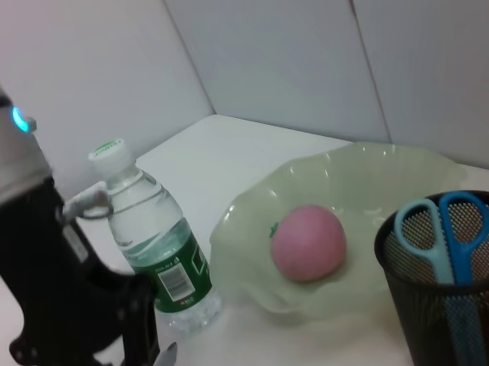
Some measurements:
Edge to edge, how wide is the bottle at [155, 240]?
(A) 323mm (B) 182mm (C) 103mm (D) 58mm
D
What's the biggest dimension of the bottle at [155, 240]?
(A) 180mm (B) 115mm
A
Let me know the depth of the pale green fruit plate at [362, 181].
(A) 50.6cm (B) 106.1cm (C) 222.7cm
A
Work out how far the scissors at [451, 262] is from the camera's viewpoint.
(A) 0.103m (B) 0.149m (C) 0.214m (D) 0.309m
D
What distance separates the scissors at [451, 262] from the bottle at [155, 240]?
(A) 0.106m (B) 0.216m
B
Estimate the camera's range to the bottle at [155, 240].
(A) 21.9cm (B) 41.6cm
B
